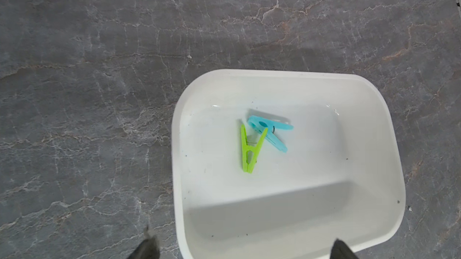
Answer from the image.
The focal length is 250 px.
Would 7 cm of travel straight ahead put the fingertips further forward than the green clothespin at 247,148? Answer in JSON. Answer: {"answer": false}
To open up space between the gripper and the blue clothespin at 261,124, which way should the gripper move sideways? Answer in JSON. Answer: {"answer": "left"}
